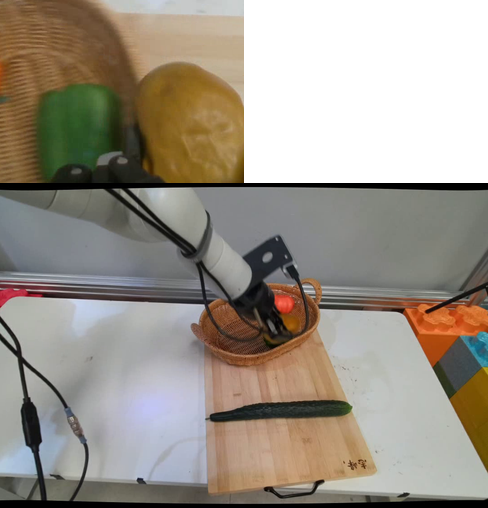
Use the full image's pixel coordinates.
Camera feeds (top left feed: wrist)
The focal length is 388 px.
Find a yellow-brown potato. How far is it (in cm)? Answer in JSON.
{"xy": [194, 130], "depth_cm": 15.5}
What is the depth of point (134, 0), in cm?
40.4
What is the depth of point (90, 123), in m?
0.305
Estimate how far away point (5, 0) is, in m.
0.382
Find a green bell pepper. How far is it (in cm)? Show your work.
Pixel: (78, 124)
Edge pixels: (36, 136), (120, 128)
Apparent size = sqrt((120 - 36)^2 + (136 - 128)^2) = 84 px
Real size ≈ 6.8 cm
Depth = focal length * real size / apparent size = 388 * 6.8 / 84 = 31.4 cm
